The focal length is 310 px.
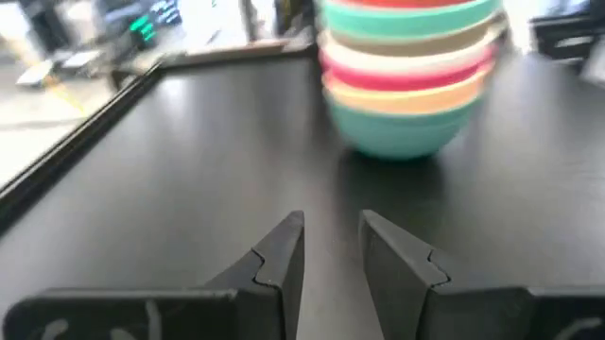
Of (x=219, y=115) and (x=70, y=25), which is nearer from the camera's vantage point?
(x=219, y=115)

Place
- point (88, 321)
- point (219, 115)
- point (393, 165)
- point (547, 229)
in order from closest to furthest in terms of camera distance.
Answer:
point (88, 321)
point (547, 229)
point (393, 165)
point (219, 115)

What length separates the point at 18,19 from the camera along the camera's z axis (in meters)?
3.583

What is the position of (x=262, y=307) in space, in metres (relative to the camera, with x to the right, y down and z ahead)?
(-0.006, 0.020, 0.045)

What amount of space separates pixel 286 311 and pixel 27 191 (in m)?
0.413

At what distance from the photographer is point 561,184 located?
0.274 metres

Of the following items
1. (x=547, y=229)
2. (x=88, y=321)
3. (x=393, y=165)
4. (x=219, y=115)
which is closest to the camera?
(x=88, y=321)

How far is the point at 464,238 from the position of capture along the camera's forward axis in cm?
23.8

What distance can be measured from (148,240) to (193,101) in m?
0.311

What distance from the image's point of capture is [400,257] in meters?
0.070

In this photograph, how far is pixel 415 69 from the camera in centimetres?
23.8

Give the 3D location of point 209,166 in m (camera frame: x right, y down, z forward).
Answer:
(-0.110, -0.007, 0.354)

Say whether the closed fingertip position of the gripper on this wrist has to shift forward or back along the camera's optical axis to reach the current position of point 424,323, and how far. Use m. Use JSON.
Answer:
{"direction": "back", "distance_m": 0.049}

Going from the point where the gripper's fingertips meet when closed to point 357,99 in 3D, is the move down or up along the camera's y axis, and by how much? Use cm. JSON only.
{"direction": "up", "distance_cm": 8.5}

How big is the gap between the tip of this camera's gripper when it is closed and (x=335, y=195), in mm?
186

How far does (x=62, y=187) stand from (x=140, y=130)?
5.17 inches

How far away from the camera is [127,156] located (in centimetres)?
39.3

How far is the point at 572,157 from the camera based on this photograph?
0.303 metres

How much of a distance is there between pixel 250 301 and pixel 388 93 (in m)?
0.246

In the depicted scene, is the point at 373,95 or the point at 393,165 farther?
the point at 393,165

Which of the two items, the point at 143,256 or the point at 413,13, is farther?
the point at 143,256

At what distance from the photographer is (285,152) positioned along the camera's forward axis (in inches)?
14.27

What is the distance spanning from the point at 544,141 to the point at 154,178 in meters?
0.433

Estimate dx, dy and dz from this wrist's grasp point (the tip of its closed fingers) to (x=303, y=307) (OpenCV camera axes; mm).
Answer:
(-11, 72, 97)

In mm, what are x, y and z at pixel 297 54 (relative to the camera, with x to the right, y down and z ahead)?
(-17, -261, 669)

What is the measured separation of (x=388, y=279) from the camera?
7.8 cm
